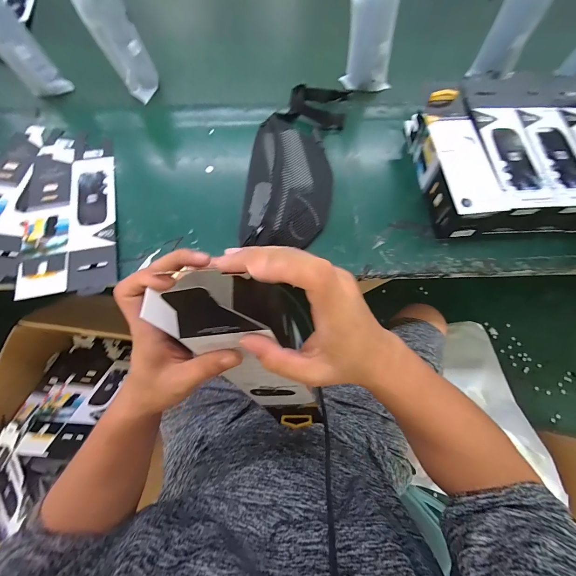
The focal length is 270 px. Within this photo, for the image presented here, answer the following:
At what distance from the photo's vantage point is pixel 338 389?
55.9 centimetres

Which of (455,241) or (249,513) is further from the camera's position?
(455,241)

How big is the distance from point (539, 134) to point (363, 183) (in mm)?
288

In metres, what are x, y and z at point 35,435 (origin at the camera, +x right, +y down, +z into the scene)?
(-0.578, 0.338, 0.616)

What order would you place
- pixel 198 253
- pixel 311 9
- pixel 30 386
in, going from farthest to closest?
pixel 311 9 > pixel 30 386 > pixel 198 253

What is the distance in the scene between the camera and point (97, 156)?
0.531 metres

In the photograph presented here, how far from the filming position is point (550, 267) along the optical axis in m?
0.444

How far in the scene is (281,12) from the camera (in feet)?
4.799

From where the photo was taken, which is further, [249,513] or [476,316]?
[476,316]

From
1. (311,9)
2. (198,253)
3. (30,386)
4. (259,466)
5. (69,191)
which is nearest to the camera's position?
(198,253)

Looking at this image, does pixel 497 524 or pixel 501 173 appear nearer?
pixel 497 524

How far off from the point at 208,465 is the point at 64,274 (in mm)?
371

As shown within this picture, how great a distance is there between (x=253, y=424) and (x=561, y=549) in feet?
1.171

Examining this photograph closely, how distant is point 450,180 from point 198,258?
0.405 meters

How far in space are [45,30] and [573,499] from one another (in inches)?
72.08

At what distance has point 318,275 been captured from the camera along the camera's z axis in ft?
0.494

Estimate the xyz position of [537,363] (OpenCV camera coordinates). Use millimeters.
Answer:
(1043, 315, 1128)

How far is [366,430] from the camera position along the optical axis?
0.492 m

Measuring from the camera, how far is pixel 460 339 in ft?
3.243

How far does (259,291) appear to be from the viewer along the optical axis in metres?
0.216

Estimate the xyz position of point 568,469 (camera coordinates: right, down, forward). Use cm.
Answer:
(77.0, 49.8, 74.0)

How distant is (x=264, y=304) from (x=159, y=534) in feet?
0.723

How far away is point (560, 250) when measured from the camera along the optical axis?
1.513 feet
